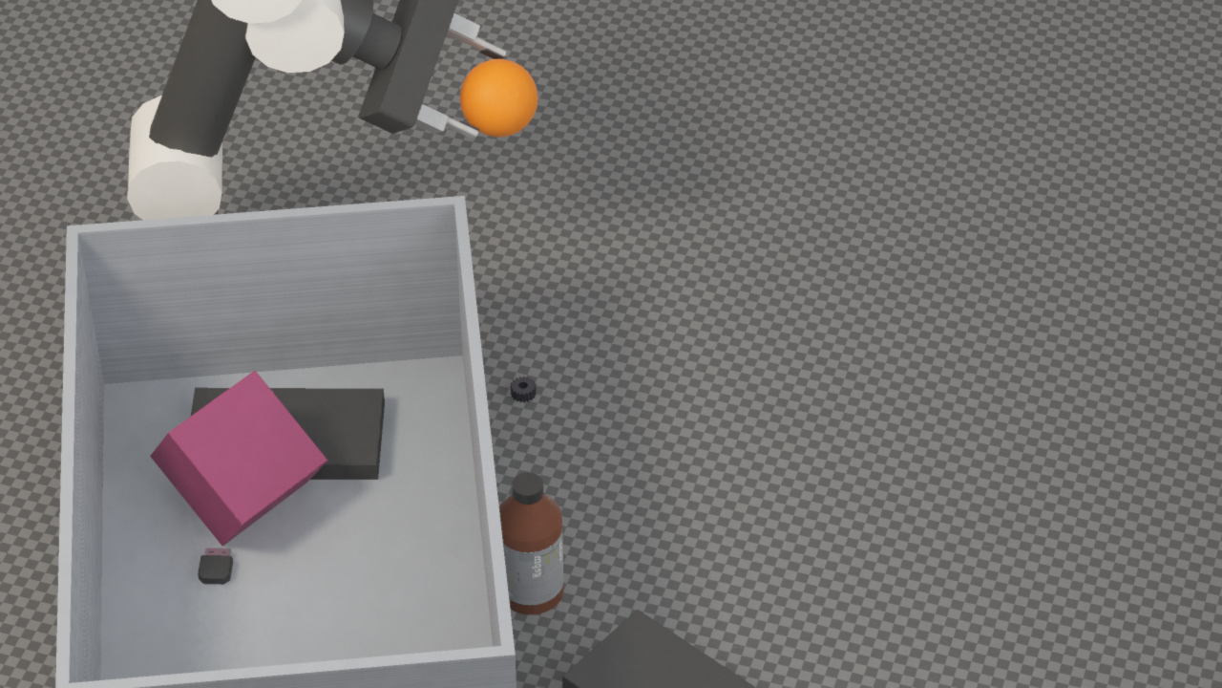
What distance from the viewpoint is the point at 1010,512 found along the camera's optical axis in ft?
10.284

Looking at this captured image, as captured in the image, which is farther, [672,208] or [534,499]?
[672,208]

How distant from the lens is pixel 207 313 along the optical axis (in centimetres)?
320.9

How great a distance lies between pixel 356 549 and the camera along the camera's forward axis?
3100 millimetres

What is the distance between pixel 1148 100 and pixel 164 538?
4.127 ft

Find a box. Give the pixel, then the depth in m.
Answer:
(238, 458), 3.061 m

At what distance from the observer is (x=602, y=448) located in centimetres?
320.0

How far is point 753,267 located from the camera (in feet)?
11.120

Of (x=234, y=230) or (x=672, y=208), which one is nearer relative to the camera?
(x=234, y=230)

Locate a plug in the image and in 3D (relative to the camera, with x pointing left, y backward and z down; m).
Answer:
[216,566], at (0.390, -3.068, 0.219)

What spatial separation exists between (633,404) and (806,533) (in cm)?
24.9

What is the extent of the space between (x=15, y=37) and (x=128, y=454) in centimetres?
70.6

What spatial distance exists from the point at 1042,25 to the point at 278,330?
40.61 inches

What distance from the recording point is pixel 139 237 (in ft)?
10.249

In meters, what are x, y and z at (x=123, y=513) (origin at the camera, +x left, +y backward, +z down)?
(0.492, -3.135, 0.171)

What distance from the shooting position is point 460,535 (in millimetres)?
3112

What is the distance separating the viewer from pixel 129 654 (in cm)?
300.7

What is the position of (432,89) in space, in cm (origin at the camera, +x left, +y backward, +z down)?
(20.6, -360.2, -29.5)

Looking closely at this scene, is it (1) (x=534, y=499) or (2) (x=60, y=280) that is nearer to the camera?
(1) (x=534, y=499)
